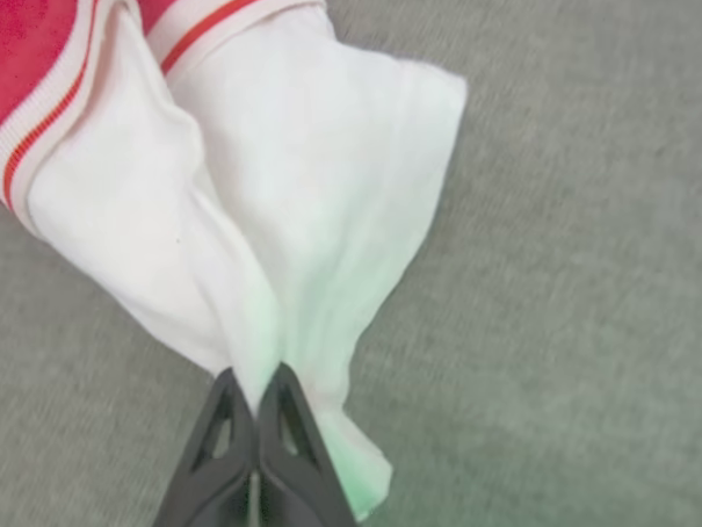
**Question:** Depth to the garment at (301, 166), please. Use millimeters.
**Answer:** approximately 124 millimetres

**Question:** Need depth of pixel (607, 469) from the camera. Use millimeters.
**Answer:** approximately 135 millimetres

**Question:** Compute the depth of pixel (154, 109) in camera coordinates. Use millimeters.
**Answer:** approximately 115 millimetres

